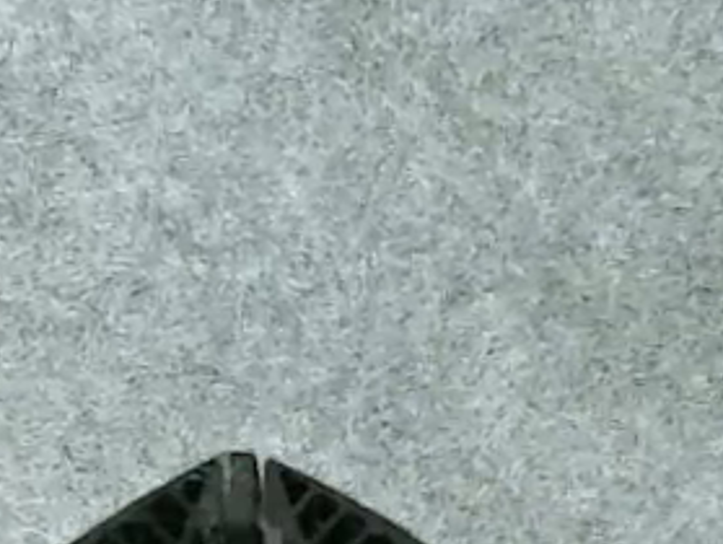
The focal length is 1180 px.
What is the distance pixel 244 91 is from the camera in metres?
0.243

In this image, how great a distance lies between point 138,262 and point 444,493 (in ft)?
0.271

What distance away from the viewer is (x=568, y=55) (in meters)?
0.239

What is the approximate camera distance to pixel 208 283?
0.250 meters

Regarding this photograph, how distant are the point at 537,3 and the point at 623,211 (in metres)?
0.045

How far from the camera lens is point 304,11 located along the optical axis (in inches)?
9.45

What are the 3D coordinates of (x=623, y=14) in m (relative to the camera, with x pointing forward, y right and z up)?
(0.237, 0.052, 0.051)

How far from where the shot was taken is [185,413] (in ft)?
0.837

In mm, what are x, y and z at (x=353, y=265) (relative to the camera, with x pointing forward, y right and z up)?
(248, -2, 1)

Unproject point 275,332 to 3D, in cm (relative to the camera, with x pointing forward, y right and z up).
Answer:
(25.1, -1.8, -1.3)

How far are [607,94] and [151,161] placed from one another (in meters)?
0.094

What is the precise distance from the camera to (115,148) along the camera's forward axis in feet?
0.809

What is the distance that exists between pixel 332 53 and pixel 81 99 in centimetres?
5.4

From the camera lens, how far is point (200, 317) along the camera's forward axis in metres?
0.251

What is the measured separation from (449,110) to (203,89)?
0.051 m

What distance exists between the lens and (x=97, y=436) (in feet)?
0.844

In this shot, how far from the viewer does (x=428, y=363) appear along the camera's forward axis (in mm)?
251

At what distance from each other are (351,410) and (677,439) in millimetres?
69
